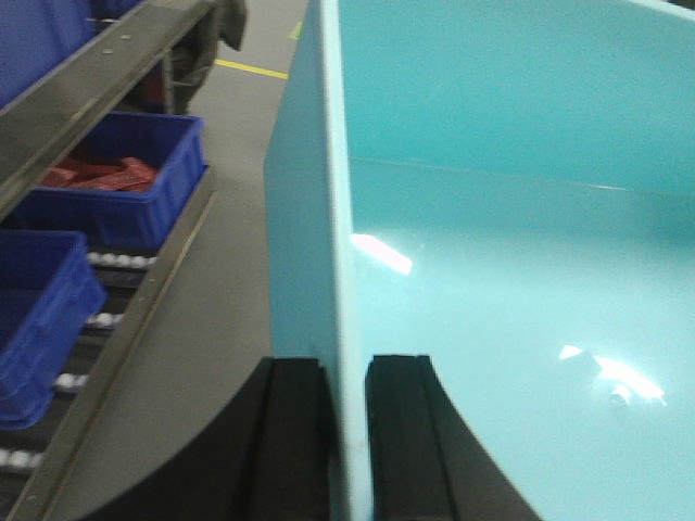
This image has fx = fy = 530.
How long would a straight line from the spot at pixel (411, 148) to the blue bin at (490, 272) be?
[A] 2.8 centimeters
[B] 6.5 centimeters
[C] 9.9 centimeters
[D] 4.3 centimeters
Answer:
[B] 6.5 centimeters
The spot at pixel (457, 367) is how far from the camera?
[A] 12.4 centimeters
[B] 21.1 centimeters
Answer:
[B] 21.1 centimeters
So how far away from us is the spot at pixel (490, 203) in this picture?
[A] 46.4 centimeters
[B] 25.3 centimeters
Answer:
[B] 25.3 centimeters
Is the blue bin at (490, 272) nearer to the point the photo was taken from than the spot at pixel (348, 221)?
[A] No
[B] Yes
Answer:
[A] No
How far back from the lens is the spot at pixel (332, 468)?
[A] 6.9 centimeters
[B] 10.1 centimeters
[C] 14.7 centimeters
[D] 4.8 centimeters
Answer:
[B] 10.1 centimeters
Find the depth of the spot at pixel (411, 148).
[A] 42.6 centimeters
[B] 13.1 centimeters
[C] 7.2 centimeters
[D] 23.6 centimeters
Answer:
[D] 23.6 centimeters
